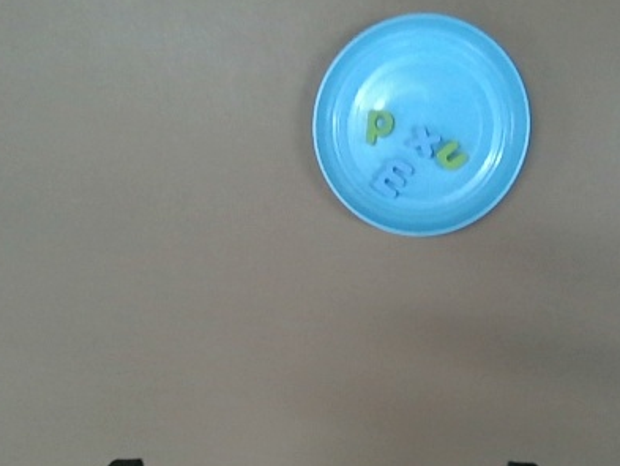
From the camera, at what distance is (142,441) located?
26.77 inches

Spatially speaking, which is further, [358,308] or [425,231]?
[358,308]

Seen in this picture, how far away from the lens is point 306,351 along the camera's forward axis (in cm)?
63.8

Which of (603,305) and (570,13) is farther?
(603,305)

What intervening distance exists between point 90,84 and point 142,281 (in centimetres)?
20.1

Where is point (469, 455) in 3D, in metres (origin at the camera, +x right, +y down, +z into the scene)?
(0.172, 0.240, 0.635)

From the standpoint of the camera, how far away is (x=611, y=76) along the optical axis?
557 mm

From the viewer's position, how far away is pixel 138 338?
66.0cm

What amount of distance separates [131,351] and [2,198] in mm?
203

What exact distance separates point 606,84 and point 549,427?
352 mm

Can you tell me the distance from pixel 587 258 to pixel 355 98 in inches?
10.89

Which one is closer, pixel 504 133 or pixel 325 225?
pixel 504 133

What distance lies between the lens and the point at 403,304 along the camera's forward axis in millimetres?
617

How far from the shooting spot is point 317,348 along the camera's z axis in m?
0.64

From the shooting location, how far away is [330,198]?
23.98 inches

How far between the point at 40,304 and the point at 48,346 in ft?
0.16

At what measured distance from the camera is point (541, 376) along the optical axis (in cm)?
61.1

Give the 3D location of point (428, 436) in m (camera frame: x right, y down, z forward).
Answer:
(0.127, 0.219, 0.637)

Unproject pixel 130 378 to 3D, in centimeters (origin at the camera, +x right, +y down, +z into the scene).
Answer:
(-19.2, 15.7, 66.9)

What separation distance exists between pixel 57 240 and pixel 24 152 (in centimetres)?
9.3

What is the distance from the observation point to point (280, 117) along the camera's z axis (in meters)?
0.60
